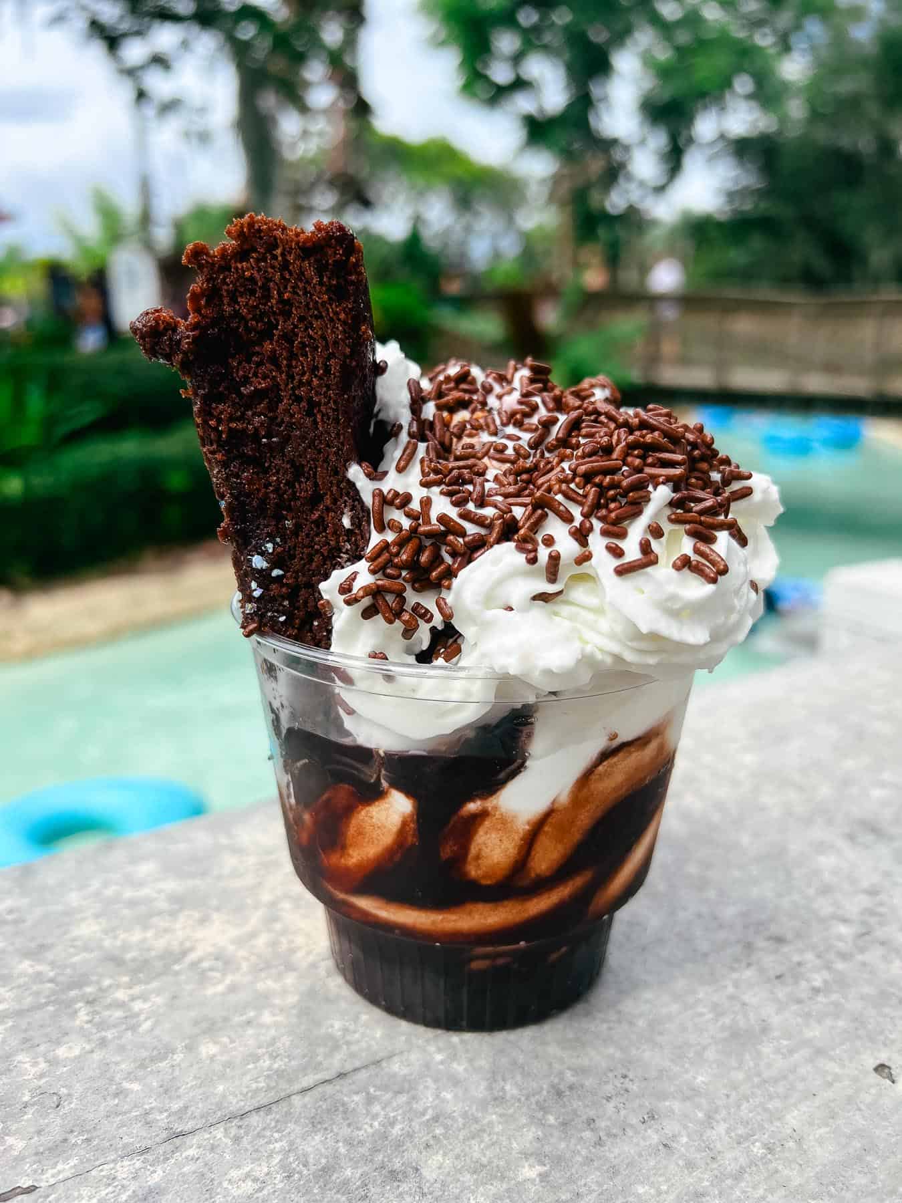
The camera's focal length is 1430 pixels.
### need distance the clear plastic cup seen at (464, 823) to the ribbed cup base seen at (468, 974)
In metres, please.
0.042 m

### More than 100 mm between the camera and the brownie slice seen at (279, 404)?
Yes

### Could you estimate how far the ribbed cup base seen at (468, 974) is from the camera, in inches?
12.1 in

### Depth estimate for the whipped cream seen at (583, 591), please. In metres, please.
0.273 m

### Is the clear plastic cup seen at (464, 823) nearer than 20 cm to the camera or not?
No

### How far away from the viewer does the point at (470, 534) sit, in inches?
11.1 in

